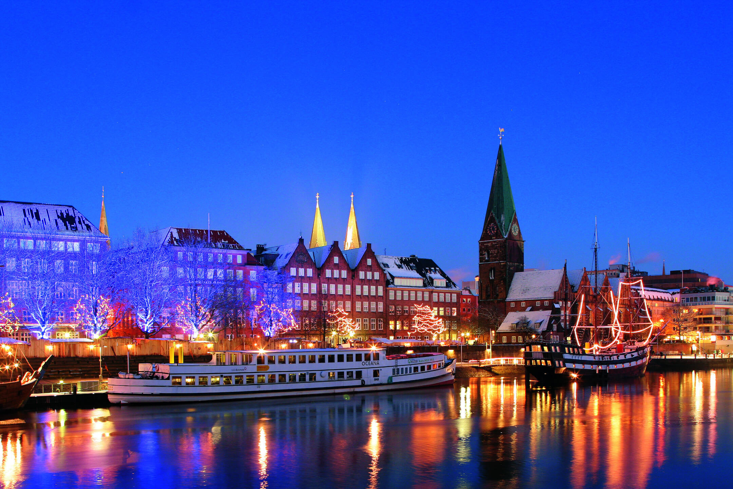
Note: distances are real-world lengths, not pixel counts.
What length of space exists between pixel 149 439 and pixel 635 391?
1942 inches

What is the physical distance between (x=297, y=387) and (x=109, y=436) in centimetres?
2306

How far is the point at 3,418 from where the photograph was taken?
175 ft

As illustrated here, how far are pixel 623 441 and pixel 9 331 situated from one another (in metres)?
54.4

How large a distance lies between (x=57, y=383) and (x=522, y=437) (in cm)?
3382

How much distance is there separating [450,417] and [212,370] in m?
19.2

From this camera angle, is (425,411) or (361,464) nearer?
(361,464)

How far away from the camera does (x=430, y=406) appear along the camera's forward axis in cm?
6153

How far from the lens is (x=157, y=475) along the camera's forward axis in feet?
118

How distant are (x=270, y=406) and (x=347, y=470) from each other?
25078 mm

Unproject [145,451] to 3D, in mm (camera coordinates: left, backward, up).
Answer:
(10632, -41406, -9947)

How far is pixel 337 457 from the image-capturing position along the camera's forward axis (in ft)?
131

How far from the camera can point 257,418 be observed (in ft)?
177

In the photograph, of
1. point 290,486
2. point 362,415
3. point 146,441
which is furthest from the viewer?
point 362,415

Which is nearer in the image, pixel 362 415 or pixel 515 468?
pixel 515 468

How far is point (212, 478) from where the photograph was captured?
3531 cm

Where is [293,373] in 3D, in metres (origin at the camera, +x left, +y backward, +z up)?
(5.73, -67.12, -10.04)

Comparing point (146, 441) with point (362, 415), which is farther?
point (362, 415)

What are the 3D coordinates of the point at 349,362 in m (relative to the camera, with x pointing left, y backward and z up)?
(1.38, -70.81, -9.67)

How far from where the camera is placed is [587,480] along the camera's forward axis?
114 ft

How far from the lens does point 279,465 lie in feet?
124

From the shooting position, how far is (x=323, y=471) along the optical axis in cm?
3666

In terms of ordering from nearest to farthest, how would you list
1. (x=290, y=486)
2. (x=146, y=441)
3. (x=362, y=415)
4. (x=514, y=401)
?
(x=290, y=486)
(x=146, y=441)
(x=362, y=415)
(x=514, y=401)
